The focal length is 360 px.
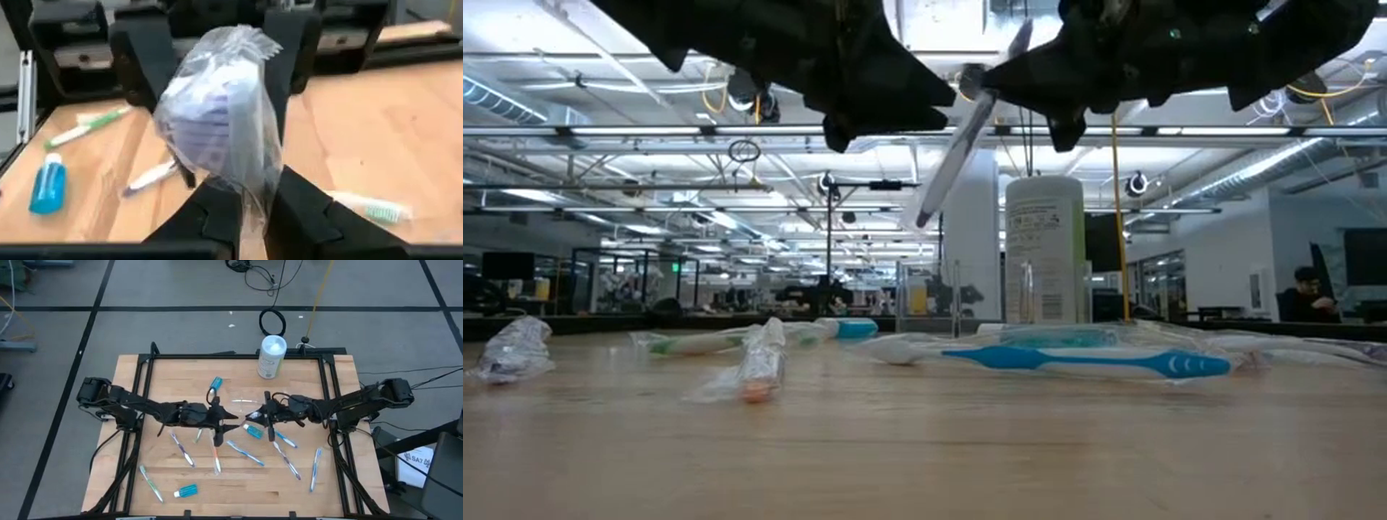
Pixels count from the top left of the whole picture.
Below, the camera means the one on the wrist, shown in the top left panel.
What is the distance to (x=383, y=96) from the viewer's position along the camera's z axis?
51.6cm

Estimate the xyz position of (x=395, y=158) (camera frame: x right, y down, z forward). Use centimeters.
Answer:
(18.2, 3.1, 40.6)

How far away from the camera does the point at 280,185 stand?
0.085m

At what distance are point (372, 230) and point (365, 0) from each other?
0.455ft

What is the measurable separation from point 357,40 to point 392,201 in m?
0.215

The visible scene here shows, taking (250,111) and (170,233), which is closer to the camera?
(170,233)

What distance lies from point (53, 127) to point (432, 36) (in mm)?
649

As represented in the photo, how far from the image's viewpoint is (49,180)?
1.342ft

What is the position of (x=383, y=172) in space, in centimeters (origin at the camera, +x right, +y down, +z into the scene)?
(16.1, 4.5, 38.9)

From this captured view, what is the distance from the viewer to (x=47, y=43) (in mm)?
171

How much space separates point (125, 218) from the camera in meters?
0.376

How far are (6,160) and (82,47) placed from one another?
40.9 centimetres

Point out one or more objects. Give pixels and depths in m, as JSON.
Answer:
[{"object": "bagged toothbrush", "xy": [227, 123], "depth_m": 0.090}]

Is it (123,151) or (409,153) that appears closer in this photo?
(409,153)

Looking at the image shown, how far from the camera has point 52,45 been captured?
0.568 feet

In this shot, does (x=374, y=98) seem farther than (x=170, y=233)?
Yes

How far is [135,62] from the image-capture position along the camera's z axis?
161 millimetres

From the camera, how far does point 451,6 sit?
277.5 cm
